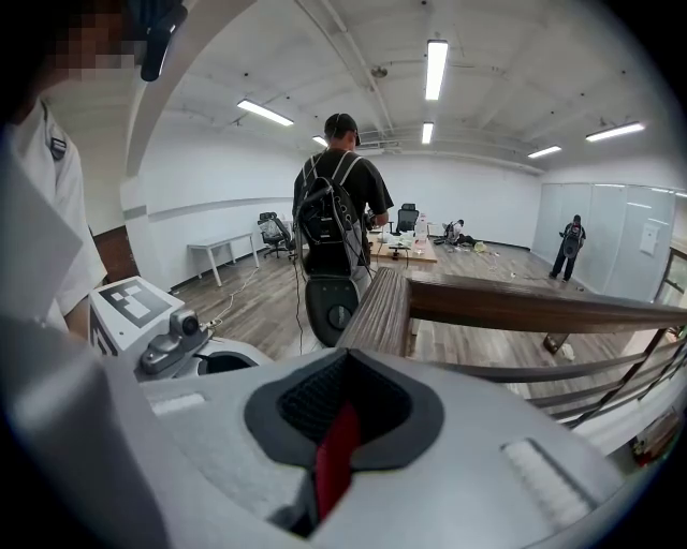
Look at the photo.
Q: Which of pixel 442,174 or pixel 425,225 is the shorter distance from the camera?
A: pixel 425,225
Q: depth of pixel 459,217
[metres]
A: 4.18 m
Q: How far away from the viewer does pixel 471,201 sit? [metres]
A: 3.92 m
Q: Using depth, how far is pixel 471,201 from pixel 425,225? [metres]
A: 4.53 m
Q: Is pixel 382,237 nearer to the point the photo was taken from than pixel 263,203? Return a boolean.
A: true
